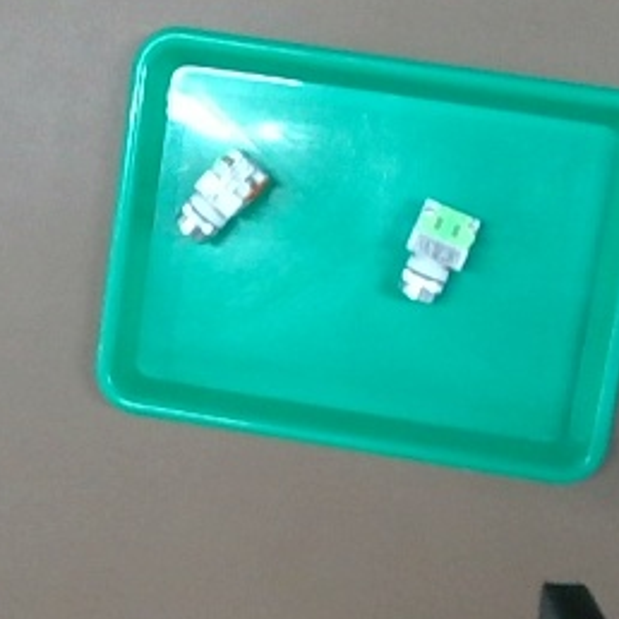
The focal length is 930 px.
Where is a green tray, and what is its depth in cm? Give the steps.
Location: (277, 327)
Edge pixels: (350, 447), (404, 60)
Apparent size = sqrt((404 - 350)^2 + (447 - 60)^2) = 391 px
Actual size: about 25.1 cm
Depth = focal length * actual size / apparent size = 930 * 25.1 / 391 = 59.7 cm
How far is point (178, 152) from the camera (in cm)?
62.0
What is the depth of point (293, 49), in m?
0.583
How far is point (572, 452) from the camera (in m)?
0.608
